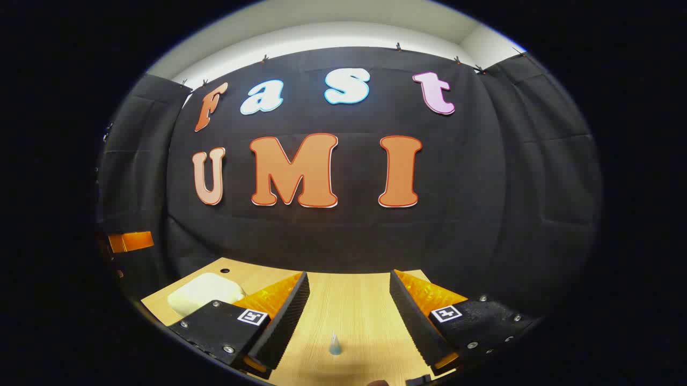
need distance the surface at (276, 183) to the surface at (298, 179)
About 99 mm

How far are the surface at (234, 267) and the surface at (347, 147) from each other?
About 889 mm

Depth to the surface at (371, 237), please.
About 674 mm

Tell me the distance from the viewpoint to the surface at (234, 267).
About 720 mm

